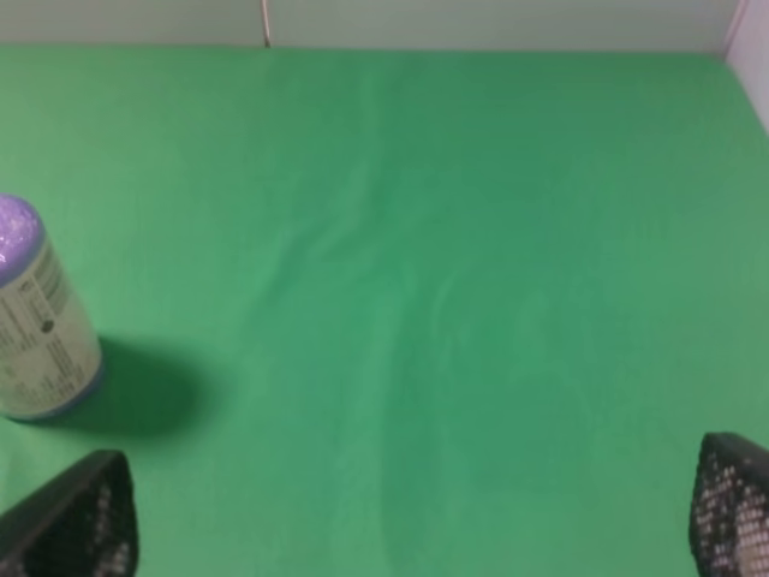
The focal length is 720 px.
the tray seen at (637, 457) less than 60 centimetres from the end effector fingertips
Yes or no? I'd need a view that shows the tray, and this one doesn't.
